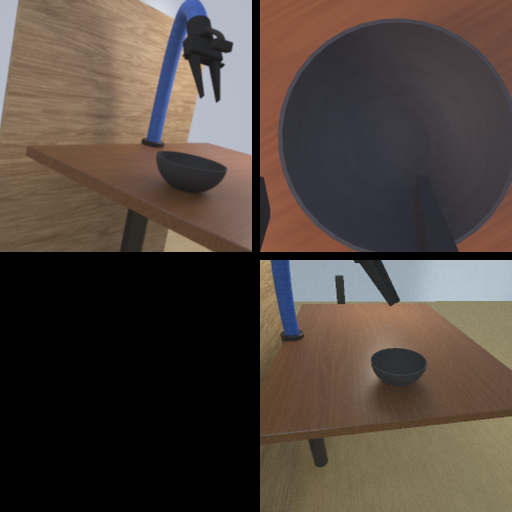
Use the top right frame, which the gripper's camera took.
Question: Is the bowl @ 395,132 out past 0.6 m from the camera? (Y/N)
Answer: N.

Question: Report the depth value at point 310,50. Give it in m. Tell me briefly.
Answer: From the viewpoint of this photo, point 310,50 is 0.334 m away.

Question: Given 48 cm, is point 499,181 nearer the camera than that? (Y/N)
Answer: Y.

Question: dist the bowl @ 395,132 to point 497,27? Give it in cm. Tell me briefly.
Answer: Measured in 3D, the distance from the bowl @ 395,132 to point 497,27 is 13.3 cm.

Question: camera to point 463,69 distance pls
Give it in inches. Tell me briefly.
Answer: Along the camera's viewing axis, point 463,69 is 11.8 in out.

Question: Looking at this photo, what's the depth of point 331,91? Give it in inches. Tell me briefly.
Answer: Seen from the camera, point 331,91 lies at a depth of 12.1 in.

